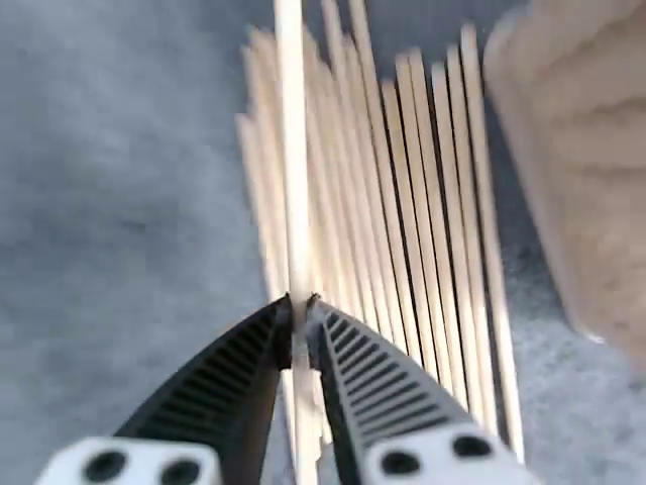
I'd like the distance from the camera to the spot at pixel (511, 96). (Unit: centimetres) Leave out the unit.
18.7

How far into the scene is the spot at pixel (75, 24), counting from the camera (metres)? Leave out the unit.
0.220

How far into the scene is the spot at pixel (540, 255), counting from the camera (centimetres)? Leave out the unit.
20.5

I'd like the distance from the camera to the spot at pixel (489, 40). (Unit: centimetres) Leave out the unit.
19.1

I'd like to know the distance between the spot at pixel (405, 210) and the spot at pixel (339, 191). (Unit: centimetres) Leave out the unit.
3.2

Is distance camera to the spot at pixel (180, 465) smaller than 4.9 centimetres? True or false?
False.

